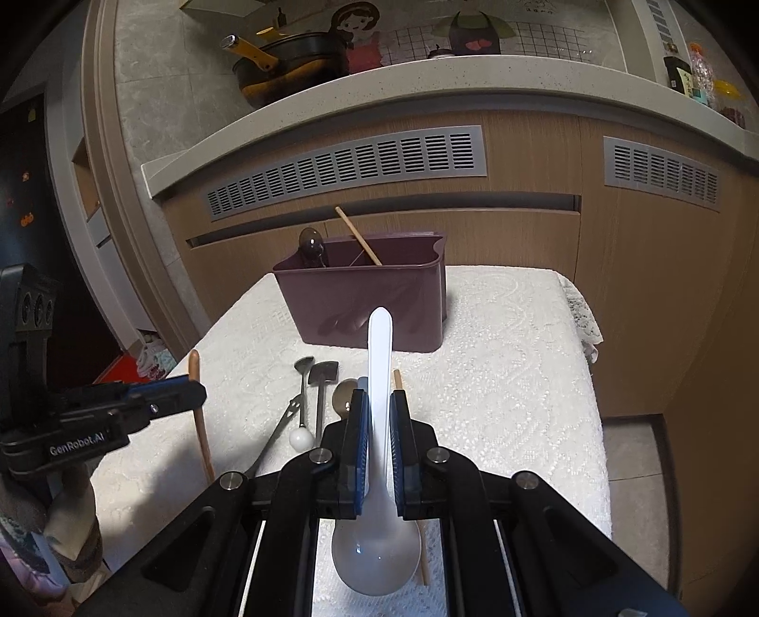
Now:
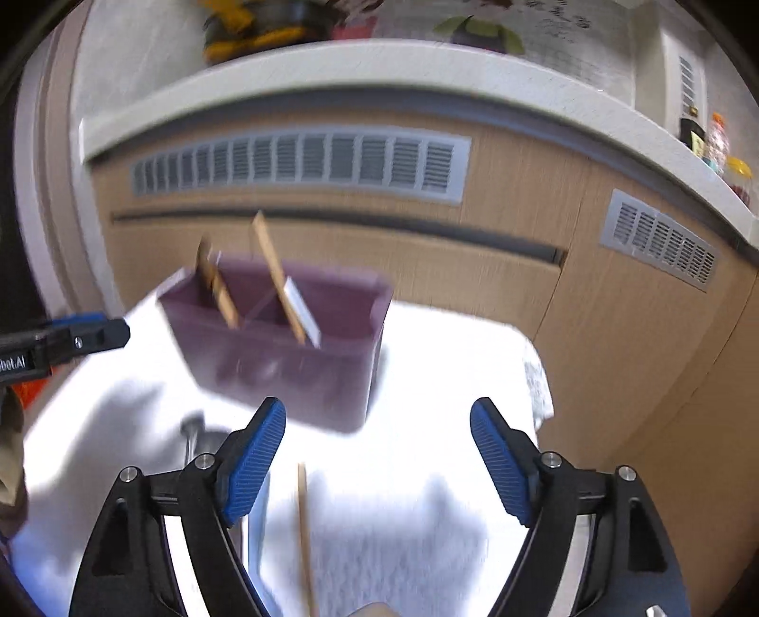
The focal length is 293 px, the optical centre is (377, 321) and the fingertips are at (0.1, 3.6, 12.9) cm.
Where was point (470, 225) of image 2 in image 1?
[498, 191]
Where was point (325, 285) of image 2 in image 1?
[396, 239]
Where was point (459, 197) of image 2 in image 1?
[485, 171]
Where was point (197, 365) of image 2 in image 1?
[303, 324]
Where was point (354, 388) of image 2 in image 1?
[431, 314]
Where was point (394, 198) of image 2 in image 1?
[436, 181]
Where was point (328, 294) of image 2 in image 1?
[400, 247]
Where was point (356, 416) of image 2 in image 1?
[435, 337]
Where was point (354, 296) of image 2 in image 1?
[419, 243]
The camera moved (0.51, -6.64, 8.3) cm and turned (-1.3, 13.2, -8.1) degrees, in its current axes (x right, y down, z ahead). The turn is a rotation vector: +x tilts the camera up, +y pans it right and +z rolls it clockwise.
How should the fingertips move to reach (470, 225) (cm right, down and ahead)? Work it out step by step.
Same point in image 1: (498, 191)
Lens distortion: too large to triangulate
Depth by eye ≈ 32.2 cm
Right of the camera ≈ 11.0 cm
Down from the camera ≈ -11.5 cm
Offset = (right, down, depth) - fingertips = (11.0, -11.5, 32.2) - (0.1, 3.6, 12.9) = (10.9, -15.1, 19.3) cm
Between the fingers? no
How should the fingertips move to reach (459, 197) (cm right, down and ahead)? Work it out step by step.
Same point in image 1: (485, 171)
Lens distortion: too large to triangulate
Depth by eye ≈ 30.5 cm
Right of the camera ≈ 9.4 cm
Down from the camera ≈ -14.3 cm
Offset = (right, down, depth) - fingertips = (9.4, -14.3, 30.5) - (0.1, 3.6, 12.9) = (9.3, -17.9, 17.6) cm
Between the fingers? no
